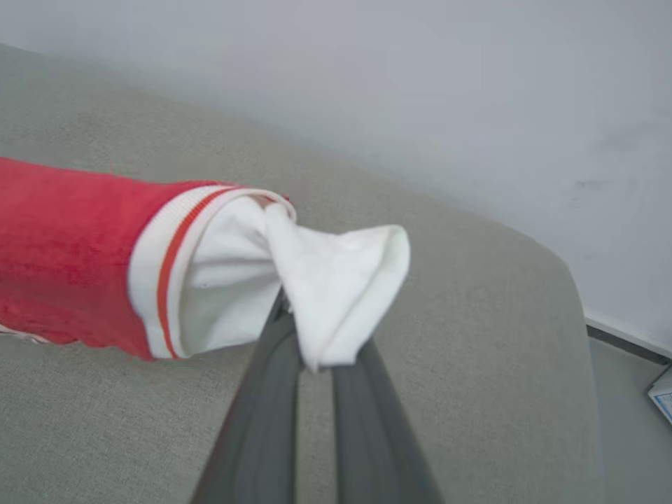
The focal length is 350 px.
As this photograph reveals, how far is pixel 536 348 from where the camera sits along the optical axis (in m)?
0.399

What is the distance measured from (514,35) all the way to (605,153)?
0.238 m

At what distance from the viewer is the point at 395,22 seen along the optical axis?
0.477 meters

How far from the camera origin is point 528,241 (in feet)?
1.679

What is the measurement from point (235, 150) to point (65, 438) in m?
0.364

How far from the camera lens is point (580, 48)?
0.443 meters

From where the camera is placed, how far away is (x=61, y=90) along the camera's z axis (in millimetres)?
448

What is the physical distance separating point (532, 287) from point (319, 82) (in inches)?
17.77

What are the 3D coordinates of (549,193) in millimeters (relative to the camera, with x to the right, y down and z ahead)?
(373, -103, 617)

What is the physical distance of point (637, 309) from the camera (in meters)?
0.772

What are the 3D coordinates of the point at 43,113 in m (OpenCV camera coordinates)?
(-0.389, -0.184, 0.410)

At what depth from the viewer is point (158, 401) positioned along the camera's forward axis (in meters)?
0.276

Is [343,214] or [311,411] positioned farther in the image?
[343,214]

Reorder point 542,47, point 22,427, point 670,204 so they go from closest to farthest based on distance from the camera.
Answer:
1. point 22,427
2. point 542,47
3. point 670,204

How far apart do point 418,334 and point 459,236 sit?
168mm

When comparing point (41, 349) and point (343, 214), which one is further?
point (343, 214)

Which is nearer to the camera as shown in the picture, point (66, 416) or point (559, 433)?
point (66, 416)

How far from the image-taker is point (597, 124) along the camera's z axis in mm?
509

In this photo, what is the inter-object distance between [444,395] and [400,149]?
440mm

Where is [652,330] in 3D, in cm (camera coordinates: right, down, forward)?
(72.7, 17.9, 80.5)

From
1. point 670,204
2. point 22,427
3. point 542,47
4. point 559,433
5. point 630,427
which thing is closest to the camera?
point 22,427

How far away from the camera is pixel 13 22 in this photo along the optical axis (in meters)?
0.647

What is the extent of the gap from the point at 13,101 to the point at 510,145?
738 mm
